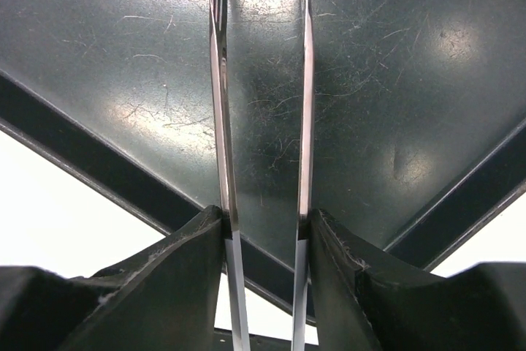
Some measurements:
<question>Do you need to move left to be aligned with the black tray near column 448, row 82? True or false?</question>
<answer>false</answer>
<question>Please tell me the depth of the black tray as seen from the camera. Roughly is fine. Don't use digits.</question>
<answer>one hundred seventy-six millimetres</answer>
